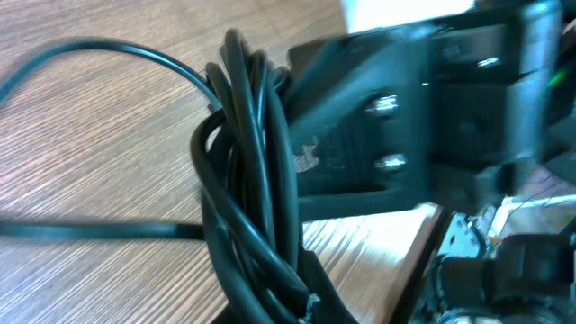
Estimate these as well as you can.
How far does point <382, 179> sit from point <60, 216>, in millimeters? Return JSON.
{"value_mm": 242}
How far does point <49, 61> sit from point <335, 170>, in millimeters? Return JSON.
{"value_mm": 276}
How far does point <491, 19> sit from point <400, 175>, in millimeters? Return JSON.
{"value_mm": 54}
Quick one: depth of point <335, 170>, in millimeters? Return JSON.
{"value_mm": 101}
From this vantage point, how far off is point <382, 179>, in millimeters? Return JSON.
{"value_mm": 103}
How far off is point <487, 68> from whoever took this picture, in millimeters? Return JSON.
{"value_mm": 89}
Between point <400, 175> and point <60, 216>, what's closest to the camera? Return JSON.
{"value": "point <400, 175>"}
